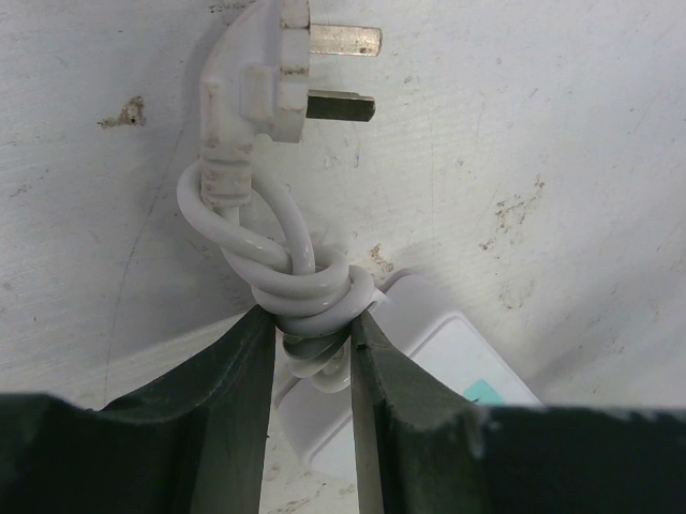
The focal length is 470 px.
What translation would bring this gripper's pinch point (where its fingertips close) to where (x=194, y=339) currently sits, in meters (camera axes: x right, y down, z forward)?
(-0.039, 0.009, 0.002)

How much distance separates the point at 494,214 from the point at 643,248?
0.437 feet

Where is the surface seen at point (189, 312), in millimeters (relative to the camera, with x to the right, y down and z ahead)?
(-49, 17, 145)

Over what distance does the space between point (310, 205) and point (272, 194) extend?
0.076 feet

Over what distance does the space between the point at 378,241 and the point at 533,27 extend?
88mm

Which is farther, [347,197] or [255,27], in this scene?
[347,197]

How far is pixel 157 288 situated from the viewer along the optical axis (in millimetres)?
136

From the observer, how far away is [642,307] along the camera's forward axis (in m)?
0.306

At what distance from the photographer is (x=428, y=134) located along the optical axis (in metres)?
0.157

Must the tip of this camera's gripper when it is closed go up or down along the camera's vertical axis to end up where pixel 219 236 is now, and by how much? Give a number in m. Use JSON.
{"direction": "up", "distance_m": 0.024}

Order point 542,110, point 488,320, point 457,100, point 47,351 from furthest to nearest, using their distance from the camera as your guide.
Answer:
point 488,320 > point 542,110 > point 457,100 > point 47,351

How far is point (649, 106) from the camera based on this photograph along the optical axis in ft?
0.681

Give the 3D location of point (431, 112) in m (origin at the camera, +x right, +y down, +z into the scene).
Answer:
(0.029, -0.047, 0.154)

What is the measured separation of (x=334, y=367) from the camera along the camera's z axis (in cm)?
14.5

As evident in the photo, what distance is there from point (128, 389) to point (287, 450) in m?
0.081

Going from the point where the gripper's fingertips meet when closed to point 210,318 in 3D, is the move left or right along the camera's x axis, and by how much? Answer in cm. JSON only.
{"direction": "left", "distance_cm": 3.3}

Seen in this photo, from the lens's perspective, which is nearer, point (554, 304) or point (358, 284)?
point (358, 284)

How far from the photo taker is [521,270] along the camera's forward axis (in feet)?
0.721

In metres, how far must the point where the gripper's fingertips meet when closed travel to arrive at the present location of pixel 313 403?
0.036

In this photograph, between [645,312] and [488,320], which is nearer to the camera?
[488,320]

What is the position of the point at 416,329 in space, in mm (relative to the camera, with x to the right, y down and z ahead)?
(26, 25, 163)

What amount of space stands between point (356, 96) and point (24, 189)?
0.084m

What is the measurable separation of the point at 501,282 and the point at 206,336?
0.136 m

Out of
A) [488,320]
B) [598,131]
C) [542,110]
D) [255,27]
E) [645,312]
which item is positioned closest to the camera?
[255,27]

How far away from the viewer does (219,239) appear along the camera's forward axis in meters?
0.116

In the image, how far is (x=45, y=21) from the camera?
0.095 m

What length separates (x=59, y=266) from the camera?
0.119 meters
